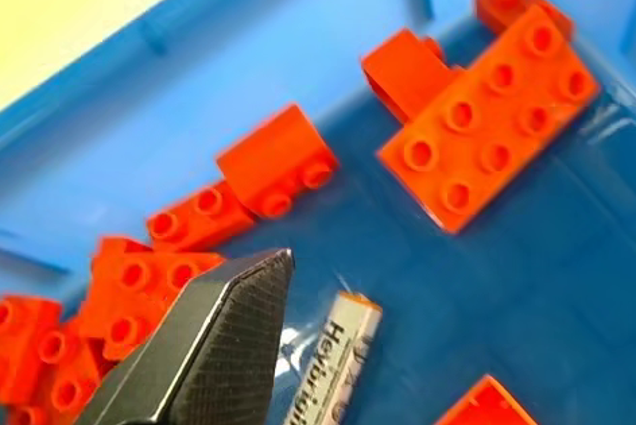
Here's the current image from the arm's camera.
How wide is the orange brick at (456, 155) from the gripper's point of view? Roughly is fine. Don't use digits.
Three centimetres

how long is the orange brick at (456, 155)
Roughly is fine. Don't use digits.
Six centimetres

